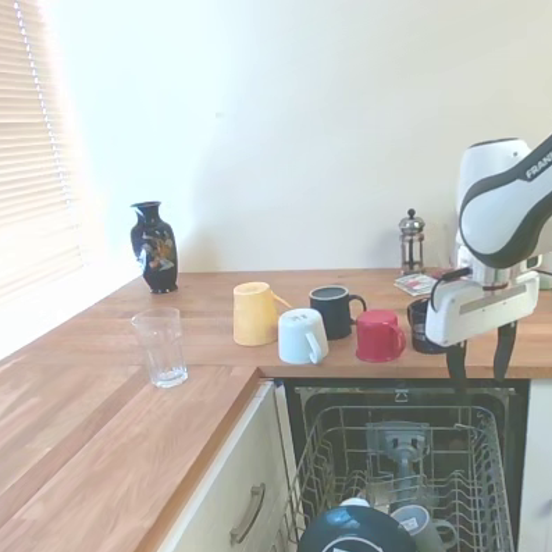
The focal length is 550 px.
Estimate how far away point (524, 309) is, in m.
0.82
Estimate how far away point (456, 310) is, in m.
0.73
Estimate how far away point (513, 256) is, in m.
0.59
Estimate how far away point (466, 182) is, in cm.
70.4
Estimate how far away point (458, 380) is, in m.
0.80
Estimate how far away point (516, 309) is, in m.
0.81
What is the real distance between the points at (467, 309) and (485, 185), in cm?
20.1
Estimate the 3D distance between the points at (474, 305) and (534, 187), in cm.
23.0
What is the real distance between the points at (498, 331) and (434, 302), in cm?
16.2
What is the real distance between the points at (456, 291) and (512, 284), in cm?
10.9
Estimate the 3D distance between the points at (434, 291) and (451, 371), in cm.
14.4
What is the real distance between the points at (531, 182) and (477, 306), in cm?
23.5
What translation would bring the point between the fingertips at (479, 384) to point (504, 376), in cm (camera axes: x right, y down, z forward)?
4.1, -1.2, 1.2
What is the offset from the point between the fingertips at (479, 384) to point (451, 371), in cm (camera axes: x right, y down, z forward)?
-4.9, -2.1, -3.6
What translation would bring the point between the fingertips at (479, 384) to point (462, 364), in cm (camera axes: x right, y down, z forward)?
-3.7, -3.3, -5.5
